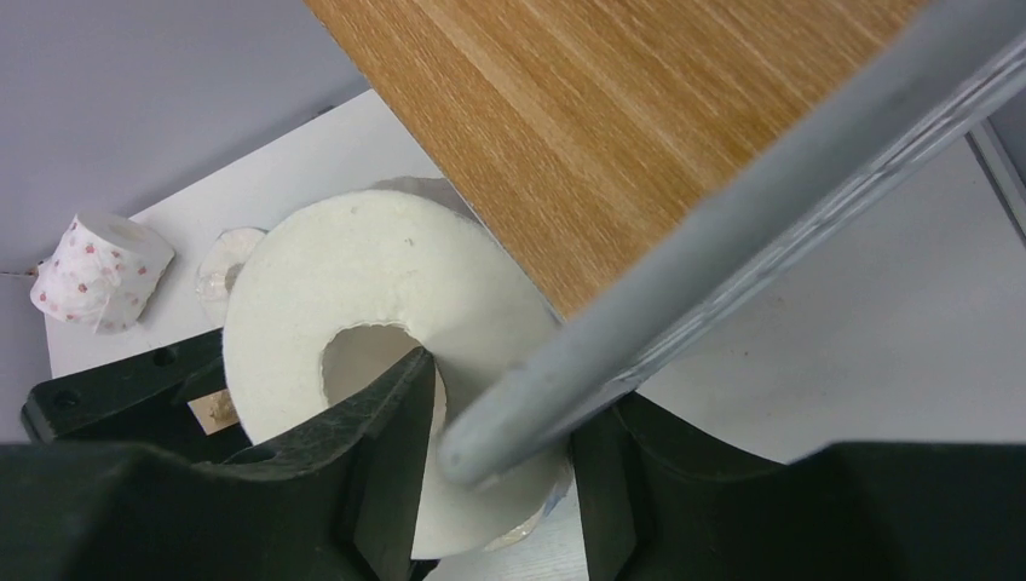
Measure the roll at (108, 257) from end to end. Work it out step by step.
Real size ~ 13.8 cm
Opposite edges: (72, 322), (130, 221)
Apparent size = sqrt((130 - 72)**2 + (322 - 221)**2) = 116 px
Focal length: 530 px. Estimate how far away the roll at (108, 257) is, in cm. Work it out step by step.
Depth = focal length * real size / apparent size = 530 * 13.8 / 116 = 63.1 cm
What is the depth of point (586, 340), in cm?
10.0
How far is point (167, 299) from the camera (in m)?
0.691
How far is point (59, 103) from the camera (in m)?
0.523
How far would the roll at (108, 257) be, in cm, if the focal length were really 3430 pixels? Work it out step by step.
Depth = focal length * real size / apparent size = 3430 * 13.8 / 116 = 408.1 cm
